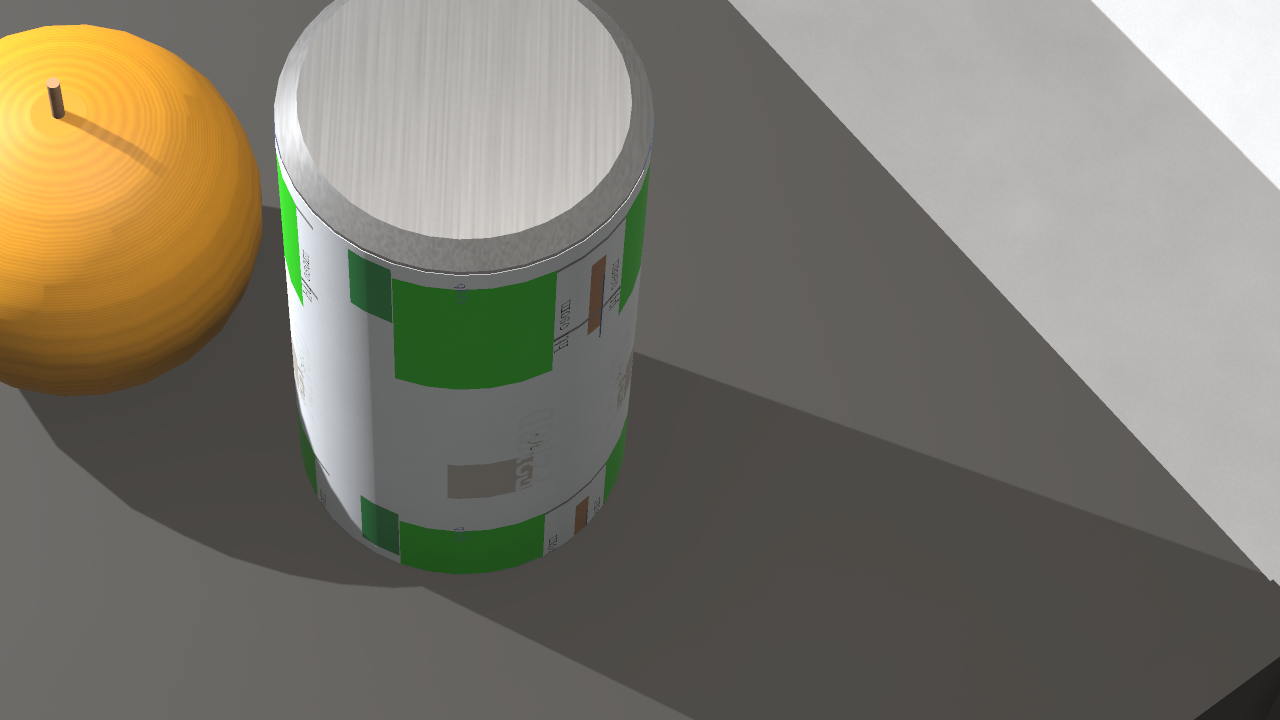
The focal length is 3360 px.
**Question:** Is the can @ (463, 269) at less than 30 in from the camera? (yes/no)
**Answer:** yes

**Question:** Along the optical axis, what's the offset from the point at (650, 543) to the point at (1011, 291), in inches?
**Answer:** about 12.6 in

**Question:** between the point at (504, 81) and the point at (1013, 188) which is further from camera
**Answer:** the point at (1013, 188)

**Question:** The point at (647, 86) vs the point at (954, 264), which is nearer the lens?
**Answer:** the point at (647, 86)

**Question:** From where this photo was taken, how far away is the point at (592, 537), in inches?
**Answer:** about 26.6 in

**Question:** How far off is the point at (954, 264) from the can @ (463, 269), in inches?
**Answer:** about 6.9 in

